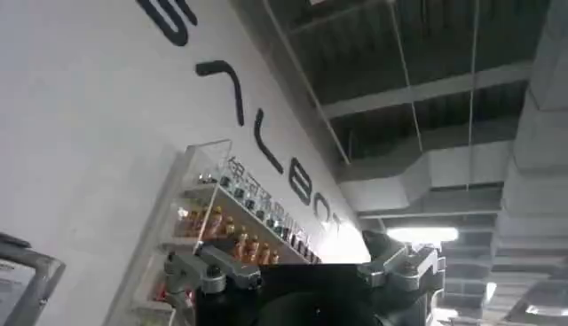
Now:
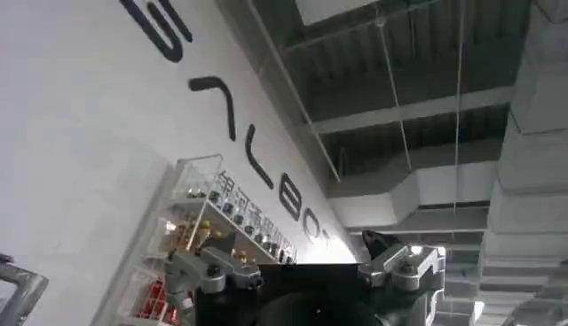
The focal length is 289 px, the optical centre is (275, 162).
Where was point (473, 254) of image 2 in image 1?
[486, 236]
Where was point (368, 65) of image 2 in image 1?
[378, 45]
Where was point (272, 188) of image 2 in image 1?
[281, 172]
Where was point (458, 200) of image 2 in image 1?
[471, 182]
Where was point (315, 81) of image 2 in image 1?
[323, 64]
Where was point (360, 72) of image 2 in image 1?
[370, 52]
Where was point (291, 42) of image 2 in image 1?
[298, 24]
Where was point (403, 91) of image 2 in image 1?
[414, 71]
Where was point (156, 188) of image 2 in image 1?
[167, 174]
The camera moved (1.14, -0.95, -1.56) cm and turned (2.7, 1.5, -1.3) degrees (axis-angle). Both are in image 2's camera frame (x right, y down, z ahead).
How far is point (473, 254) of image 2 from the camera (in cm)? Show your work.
Match in image 1: (486, 236)
Lens distortion: small
Corrected for the turn = (486, 236) rotated by (-2.7, -1.5, 1.3) degrees = (475, 254)
Disparity in x = 475 - 473 = 2 px, too small to triangulate
Estimated depth ~ 315.9 cm
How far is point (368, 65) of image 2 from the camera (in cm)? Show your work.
Match in image 1: (378, 45)
Lens distortion: small
Corrected for the turn = (378, 45) rotated by (-2.7, -1.5, 1.3) degrees = (370, 64)
Disparity in x = 370 - 368 = 2 px, too small to triangulate
Estimated depth ~ 237.2 cm
